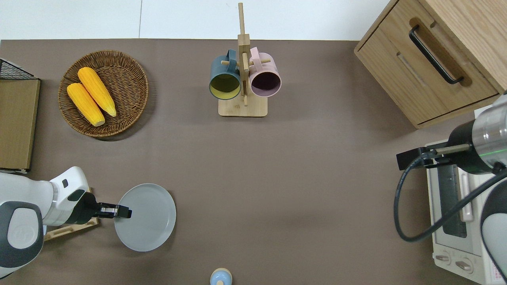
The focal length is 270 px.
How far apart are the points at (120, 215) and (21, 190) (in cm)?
21.6
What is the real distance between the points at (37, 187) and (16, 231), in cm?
10.2
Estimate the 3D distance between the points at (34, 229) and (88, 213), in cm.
13.7
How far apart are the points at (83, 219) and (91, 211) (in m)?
0.020
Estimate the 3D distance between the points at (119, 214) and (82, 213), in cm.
8.1
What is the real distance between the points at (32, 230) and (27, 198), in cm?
6.7
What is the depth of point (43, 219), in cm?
53.8
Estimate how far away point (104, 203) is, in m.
0.673
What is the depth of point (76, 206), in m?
0.595
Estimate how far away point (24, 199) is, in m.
0.500
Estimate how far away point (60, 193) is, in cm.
55.9
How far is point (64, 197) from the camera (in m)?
0.555
